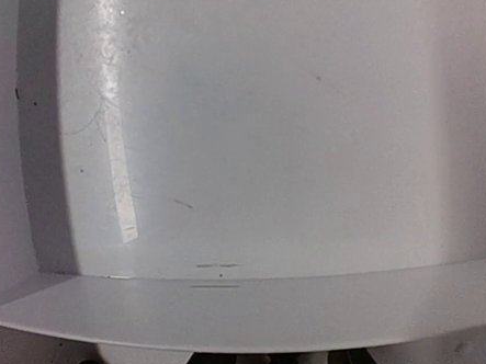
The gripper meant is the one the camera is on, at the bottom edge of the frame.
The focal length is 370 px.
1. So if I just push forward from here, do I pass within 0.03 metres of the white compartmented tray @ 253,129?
nope
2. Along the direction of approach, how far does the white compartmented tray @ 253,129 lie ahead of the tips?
For the fingertips to be even with the white compartmented tray @ 253,129, the arm must advance 2.1 centimetres.
